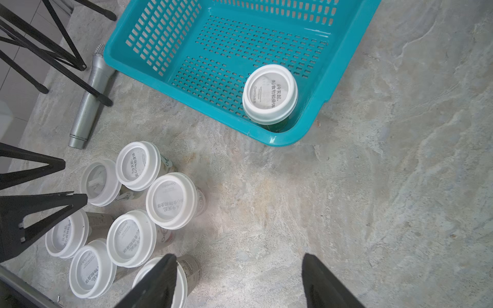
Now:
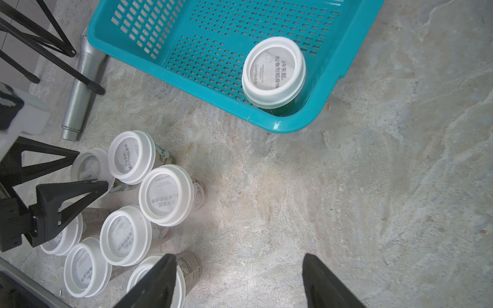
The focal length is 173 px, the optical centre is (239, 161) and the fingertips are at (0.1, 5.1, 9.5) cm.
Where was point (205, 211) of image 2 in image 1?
[205, 217]
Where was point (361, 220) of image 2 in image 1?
[348, 225]
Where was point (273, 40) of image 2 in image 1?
[270, 67]
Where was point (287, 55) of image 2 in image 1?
[282, 80]
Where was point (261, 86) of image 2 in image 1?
[259, 105]
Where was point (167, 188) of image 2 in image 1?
[172, 194]
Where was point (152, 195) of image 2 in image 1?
[158, 201]
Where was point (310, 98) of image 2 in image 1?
[301, 116]
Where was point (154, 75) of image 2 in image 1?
[160, 91]
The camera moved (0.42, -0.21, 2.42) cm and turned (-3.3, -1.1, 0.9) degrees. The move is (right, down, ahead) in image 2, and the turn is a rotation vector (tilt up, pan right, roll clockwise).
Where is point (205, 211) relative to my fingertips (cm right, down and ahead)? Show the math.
Match in image 1: (205, 217)
Lens distortion: small
With the camera's turn undone = (205, 217) rotated by (3.3, 1.1, -0.9) degrees = (210, 206)
Parallax in x = 210 - 205 = 5 px, too small to triangulate
Estimated depth ≈ 27.7 cm
Right of the camera ≈ -5.4 cm
Down from the camera ≈ 7.5 cm
Offset = (right, down, depth) - fingertips = (-5.4, 7.5, 27.7) - (0.1, 5.1, 9.5) = (-5.5, 2.4, 18.2) cm
Between the fingers? no
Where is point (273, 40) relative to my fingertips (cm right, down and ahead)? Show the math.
Match in image 1: (270, 67)
Lens distortion: small, but non-square pixels can throw off triangulation
Estimated depth ≈ 19.0 cm
Right of the camera ≈ 3.8 cm
Down from the camera ≈ -12.4 cm
Offset = (right, down, depth) - fingertips = (3.8, -12.4, 19.0) - (0.1, 5.1, 9.5) = (3.7, -17.5, 9.5) cm
Between the fingers? no
